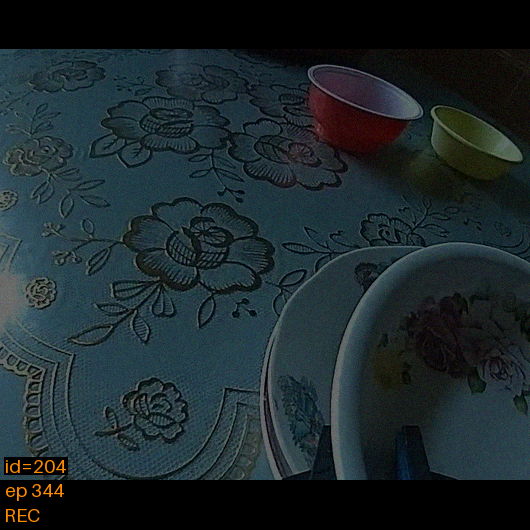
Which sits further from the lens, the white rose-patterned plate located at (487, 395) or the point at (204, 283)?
point at (204, 283)

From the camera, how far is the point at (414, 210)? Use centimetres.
37.2

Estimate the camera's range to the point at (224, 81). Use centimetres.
47.8

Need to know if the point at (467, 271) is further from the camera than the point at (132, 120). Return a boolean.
false

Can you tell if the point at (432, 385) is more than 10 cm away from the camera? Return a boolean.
true

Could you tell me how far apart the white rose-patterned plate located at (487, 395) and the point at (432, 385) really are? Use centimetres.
2.8

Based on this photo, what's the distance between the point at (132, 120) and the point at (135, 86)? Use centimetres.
7.9

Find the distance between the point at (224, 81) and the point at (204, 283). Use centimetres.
30.9

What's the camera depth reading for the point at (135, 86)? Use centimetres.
42.9

